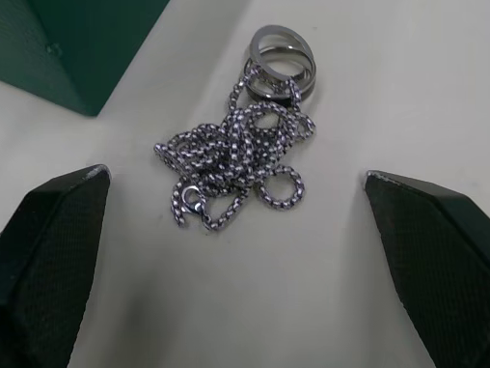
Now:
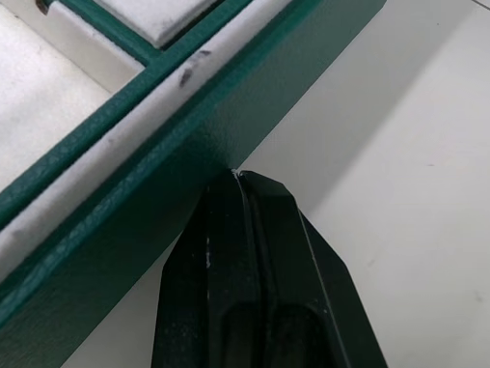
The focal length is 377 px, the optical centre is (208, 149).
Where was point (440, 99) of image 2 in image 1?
out of view
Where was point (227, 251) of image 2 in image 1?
on the gripper
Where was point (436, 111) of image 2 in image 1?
out of view
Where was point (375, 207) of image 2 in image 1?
out of view
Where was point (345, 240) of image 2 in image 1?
out of view
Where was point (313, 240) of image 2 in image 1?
on the gripper
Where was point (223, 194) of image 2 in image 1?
on the gripper
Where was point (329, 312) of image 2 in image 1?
on the gripper
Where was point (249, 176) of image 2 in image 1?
on the gripper
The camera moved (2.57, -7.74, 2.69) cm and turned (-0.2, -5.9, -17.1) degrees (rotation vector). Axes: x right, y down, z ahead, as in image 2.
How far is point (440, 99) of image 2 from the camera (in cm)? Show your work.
In image 1: out of view, so can't triangulate
Depth by eye ≈ 12.3 cm
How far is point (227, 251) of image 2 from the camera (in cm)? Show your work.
In image 1: it moves with the camera, so can't triangulate
Depth by eye ≈ 6.3 cm
